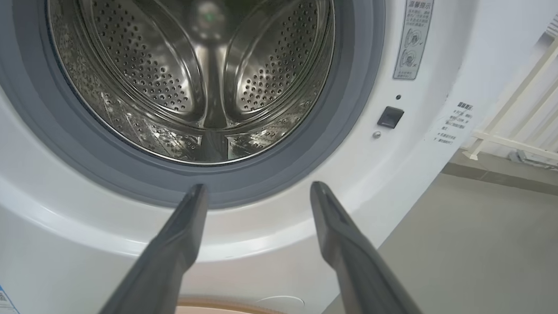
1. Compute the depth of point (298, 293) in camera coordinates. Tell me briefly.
It's about 43.1 cm away.
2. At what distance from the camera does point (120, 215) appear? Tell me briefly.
29.4 cm or so.
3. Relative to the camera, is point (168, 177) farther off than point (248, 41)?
Nope.
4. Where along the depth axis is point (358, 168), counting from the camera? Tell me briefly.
Point (358, 168) sits about 31.7 cm away.
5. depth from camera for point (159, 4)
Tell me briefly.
Roughly 42.5 cm from the viewpoint.
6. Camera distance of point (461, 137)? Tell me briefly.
Maybe 29.5 cm.
